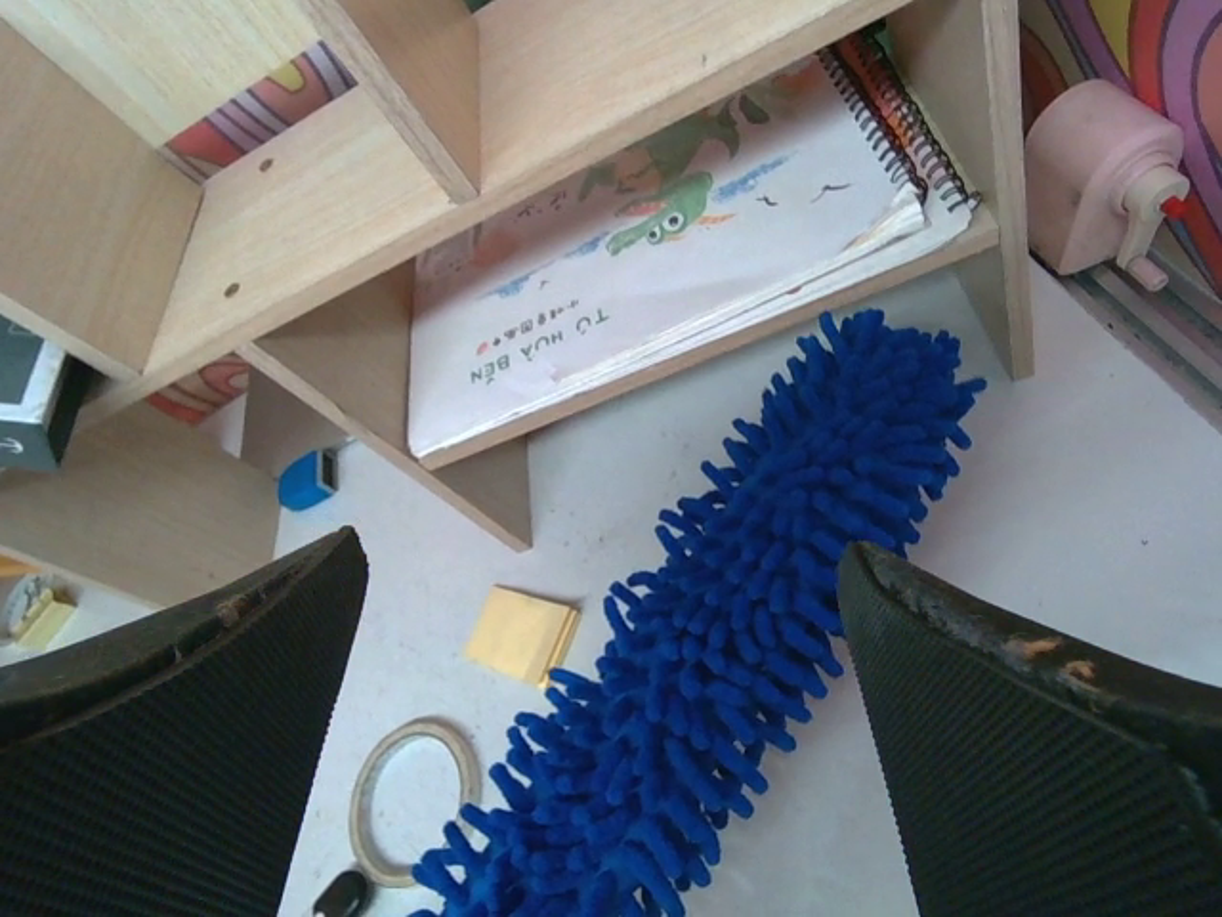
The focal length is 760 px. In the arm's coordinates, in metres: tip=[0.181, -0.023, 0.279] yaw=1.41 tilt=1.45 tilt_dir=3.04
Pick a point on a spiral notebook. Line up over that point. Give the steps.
Spiral notebook: at (804, 186)
Spot straight below the gripper: (864, 781)
Error right in the image ≈ 0.040 m (measured parallel to the ground, though from here the point appears left of the landing spot)
Error up in the image ≈ 0.242 m
Image right, in the arm's axes = (cos(yaw), sin(yaw)) = (cos(1.41), sin(1.41)) = (0.160, 0.987)
Image up, in the arm's axes = (-sin(yaw), cos(yaw)) = (-0.987, 0.160)
Move = error right × image right + error up × image up = 0.040 × (0.160, 0.987) + 0.242 × (-0.987, 0.160) = (-0.232, 0.078) m
New position = tip + move = (0.181, -0.023) + (-0.232, 0.078) = (-0.051, 0.055) m
Length of the move = √((-0.232)² + 0.078²) = 0.245 m
Already lined up (within 0.02 m)? 0.245 ≥ 0.02, so no
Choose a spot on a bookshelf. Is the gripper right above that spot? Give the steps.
Bookshelf: at (277, 262)
Spot straight below the gripper: (864, 781)
Error right in the image ≈ -0.177 m
Error up in the image ≈ 0.189 m
Image right, in the arm's axes = (cos(yaw), sin(yaw)) = (cos(1.41), sin(1.41)) = (0.160, 0.987)
Image up, in the arm's axes = (-sin(yaw), cos(yaw)) = (-0.987, 0.160)
Move = error right × image right + error up × image up = -0.177 × (0.160, 0.987) + 0.189 × (-0.987, 0.160) = (-0.215, -0.144) m
New position = tip + move = (0.181, -0.023) + (-0.215, -0.144) = (-0.034, -0.167) m
Length of the move = √((-0.215)² + (-0.144)²) = 0.259 m
Lined up (within 0.02 m)? 0.259 ≥ 0.02, so no
